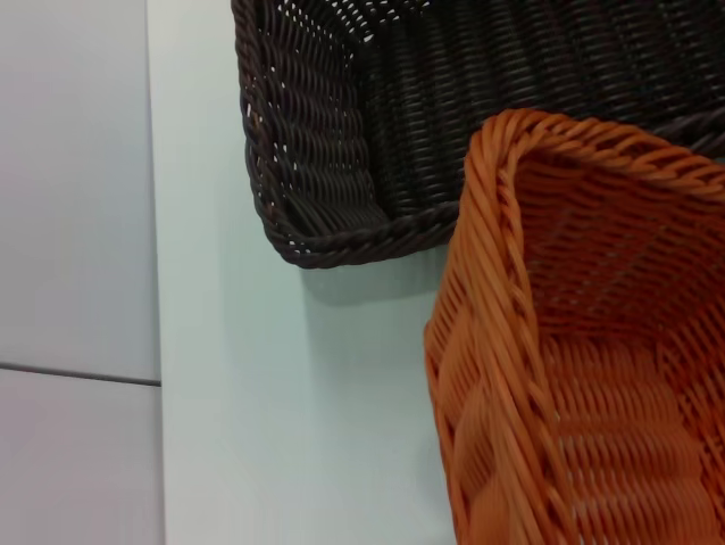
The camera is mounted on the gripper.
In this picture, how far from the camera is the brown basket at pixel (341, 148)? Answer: Close to 39.3 cm.
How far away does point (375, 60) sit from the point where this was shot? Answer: It's about 43.7 cm away.
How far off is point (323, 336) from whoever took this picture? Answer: 42.2 cm from the camera.
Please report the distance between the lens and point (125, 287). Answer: 48.7 cm or so.
